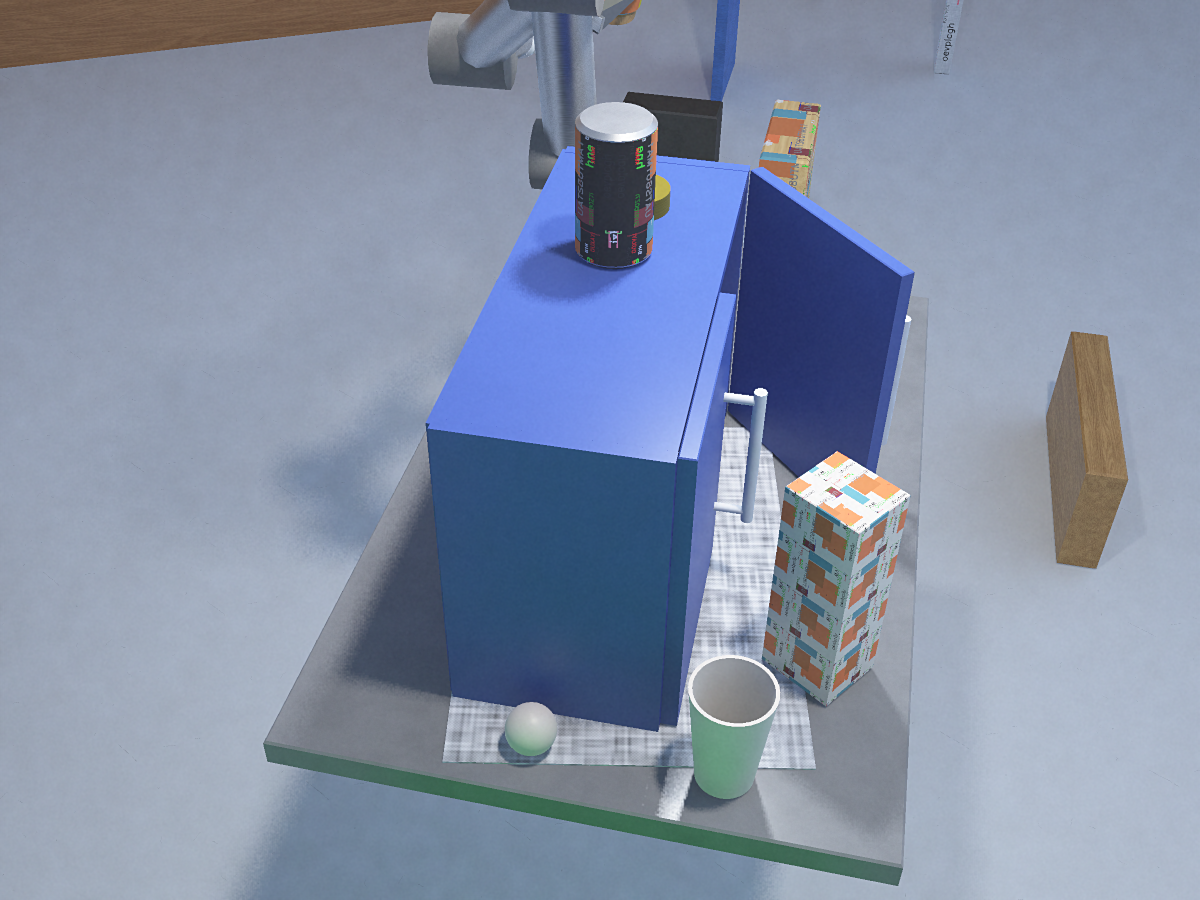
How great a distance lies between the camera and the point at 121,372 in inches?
111.49

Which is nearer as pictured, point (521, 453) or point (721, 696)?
point (521, 453)

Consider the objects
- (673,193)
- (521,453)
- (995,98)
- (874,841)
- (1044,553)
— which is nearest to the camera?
(521,453)

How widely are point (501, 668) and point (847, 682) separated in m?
0.296

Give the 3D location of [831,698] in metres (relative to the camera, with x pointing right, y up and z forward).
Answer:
(0.196, -0.211, 1.097)

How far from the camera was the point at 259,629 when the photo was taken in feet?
7.407

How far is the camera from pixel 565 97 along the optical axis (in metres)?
1.358

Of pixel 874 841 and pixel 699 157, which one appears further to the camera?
pixel 699 157

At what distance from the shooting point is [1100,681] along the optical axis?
86.22 inches

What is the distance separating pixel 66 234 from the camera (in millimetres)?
3281

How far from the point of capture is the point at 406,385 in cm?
280.8

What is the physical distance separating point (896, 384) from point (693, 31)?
3.421 metres

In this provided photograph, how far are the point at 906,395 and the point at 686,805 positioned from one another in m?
0.604

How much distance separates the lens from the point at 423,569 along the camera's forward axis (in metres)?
1.222

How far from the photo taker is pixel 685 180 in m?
1.205

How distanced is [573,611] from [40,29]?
12.315 ft

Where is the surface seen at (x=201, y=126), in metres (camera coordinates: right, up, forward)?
(-1.156, 0.939, 3.759)
